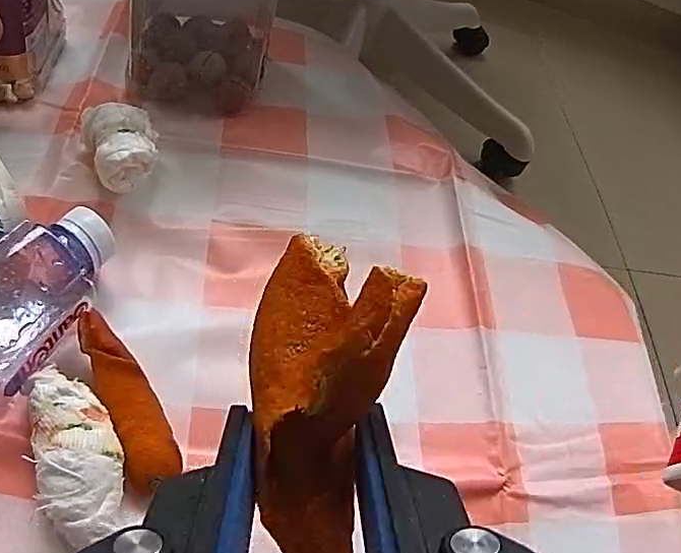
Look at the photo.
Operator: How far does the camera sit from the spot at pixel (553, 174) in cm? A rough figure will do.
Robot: It's about 89 centimeters away.
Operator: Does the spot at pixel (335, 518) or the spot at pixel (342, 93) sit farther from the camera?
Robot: The farther one is the spot at pixel (342, 93).
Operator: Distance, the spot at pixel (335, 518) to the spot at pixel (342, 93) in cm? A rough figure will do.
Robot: My estimate is 38 centimeters.
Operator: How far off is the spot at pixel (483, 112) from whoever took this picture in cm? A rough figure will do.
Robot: Around 78 centimeters.
